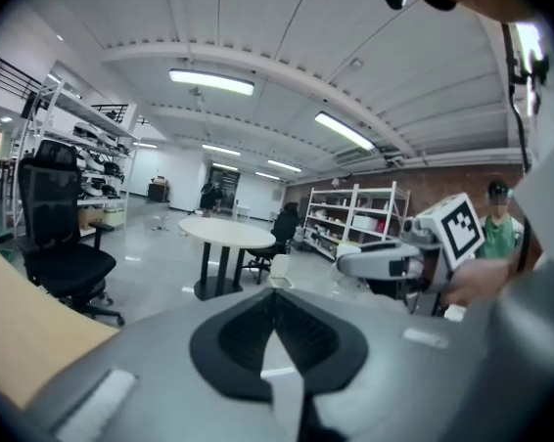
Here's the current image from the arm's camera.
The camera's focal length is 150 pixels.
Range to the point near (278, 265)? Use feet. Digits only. 4.4
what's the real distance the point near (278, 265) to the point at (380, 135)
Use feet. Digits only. 9.3
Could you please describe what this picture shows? This is a wide-angle view from a gripper in a bright indoor workspace with a round table, black office chairs, stocked metal shelves and a device bearing a black-and-white square marker.
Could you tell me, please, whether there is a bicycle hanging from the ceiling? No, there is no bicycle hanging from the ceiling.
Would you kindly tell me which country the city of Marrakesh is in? Morocco
